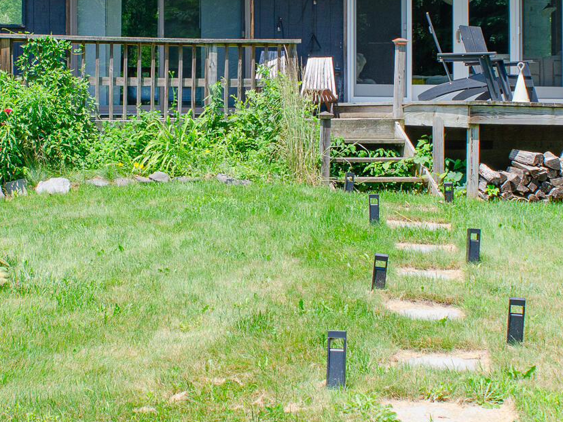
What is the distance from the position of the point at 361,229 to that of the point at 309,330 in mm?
2094

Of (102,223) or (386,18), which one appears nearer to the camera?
(102,223)

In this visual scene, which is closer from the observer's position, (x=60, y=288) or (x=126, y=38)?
(x=60, y=288)

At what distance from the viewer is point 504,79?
9428 mm

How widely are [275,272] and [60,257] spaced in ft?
4.19

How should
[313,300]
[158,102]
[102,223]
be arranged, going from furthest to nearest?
[158,102]
[102,223]
[313,300]

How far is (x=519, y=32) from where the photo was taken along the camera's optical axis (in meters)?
12.6

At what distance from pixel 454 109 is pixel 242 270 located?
393 centimetres

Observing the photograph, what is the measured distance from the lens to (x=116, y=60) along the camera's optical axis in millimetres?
9062

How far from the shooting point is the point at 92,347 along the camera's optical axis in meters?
3.90

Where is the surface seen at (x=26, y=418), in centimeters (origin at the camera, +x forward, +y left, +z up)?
(316, 87, -70)

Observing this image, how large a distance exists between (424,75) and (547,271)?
7253 millimetres

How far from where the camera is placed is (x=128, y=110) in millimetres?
9618

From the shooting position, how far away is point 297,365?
12.2 ft

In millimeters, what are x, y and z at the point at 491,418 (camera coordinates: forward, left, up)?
(3325, -725, -714)

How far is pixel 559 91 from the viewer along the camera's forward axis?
1284 centimetres

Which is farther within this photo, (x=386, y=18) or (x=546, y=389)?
(x=386, y=18)

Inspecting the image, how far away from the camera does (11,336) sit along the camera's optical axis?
3984 mm

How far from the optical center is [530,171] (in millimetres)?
8349

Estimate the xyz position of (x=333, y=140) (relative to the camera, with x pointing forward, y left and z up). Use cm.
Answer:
(902, -51, 70)

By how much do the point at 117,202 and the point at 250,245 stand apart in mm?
1672

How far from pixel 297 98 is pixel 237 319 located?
4.43 meters

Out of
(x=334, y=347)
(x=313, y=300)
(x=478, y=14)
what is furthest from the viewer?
(x=478, y=14)
